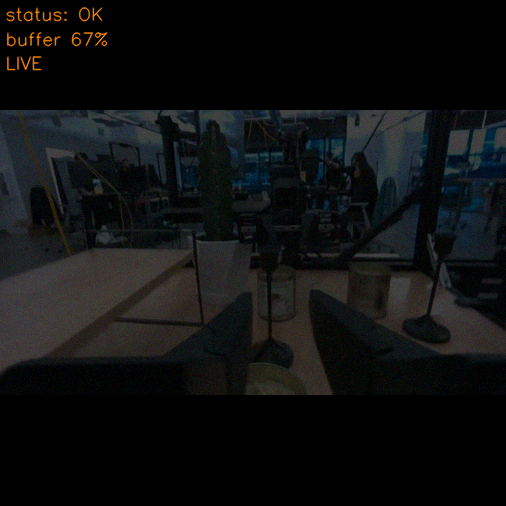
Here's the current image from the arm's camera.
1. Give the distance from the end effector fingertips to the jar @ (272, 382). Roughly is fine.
17 cm.
